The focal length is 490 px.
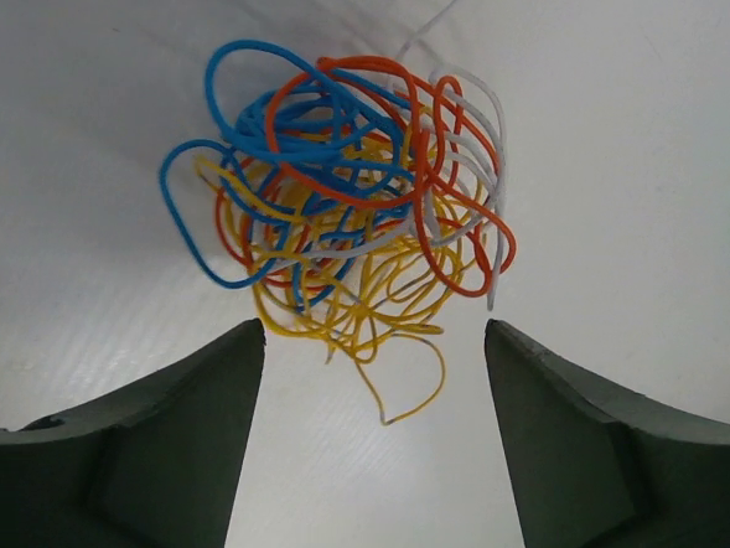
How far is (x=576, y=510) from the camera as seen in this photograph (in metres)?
0.080

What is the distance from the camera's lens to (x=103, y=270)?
15.3 cm

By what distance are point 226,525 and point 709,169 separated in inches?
10.12

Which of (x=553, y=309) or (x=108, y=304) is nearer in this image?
(x=108, y=304)

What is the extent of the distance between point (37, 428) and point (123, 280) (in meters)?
0.093

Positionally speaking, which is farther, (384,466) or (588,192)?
(384,466)

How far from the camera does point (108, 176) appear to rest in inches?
5.47

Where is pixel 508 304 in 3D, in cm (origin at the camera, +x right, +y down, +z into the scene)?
(6.8, 1.4, 23.0)

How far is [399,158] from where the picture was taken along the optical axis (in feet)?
0.434

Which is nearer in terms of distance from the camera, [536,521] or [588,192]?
[536,521]

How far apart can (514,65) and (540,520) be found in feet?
0.460

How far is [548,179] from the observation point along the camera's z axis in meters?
0.197

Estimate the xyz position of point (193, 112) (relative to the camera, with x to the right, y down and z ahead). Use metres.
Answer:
(-0.048, -0.046, 0.138)

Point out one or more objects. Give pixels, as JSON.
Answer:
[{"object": "cables", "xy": [345, 205]}]

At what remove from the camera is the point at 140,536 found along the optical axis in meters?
0.075

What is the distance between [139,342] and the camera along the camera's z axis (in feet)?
0.560

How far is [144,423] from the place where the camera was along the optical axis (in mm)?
76

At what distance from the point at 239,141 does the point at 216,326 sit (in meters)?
0.076
